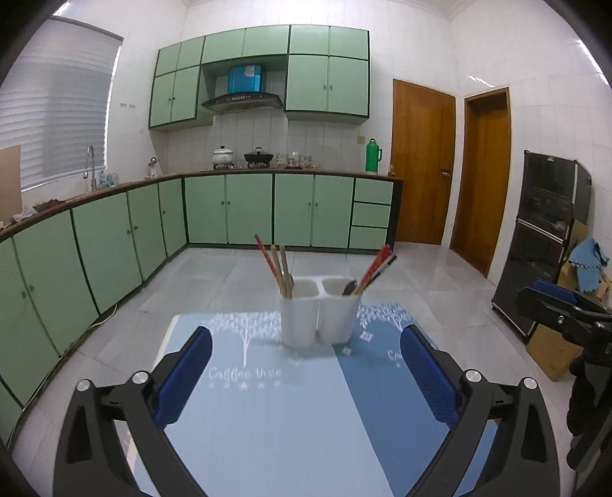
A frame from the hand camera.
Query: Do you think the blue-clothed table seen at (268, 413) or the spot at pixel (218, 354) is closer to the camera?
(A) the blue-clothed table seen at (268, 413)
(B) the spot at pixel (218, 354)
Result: A
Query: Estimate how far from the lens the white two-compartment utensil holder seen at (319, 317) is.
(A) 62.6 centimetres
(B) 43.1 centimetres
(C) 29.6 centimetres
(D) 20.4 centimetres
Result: B
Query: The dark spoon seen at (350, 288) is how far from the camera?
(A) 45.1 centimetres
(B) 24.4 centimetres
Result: A
